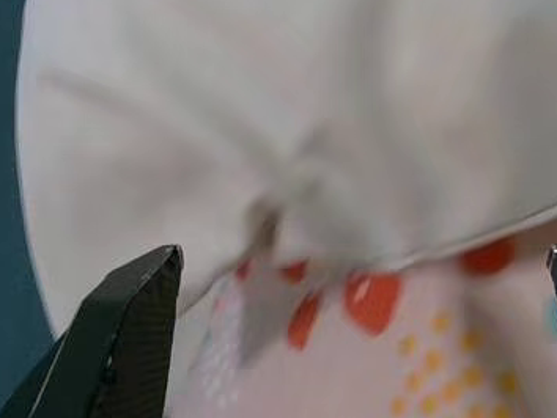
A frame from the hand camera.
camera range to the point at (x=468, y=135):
4.8 in.
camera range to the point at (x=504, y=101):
4.5 in.
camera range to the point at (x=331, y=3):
4.9 in.
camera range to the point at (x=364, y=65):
4.9 in.
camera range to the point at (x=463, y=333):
8.7 in.
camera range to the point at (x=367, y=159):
5.3 in.
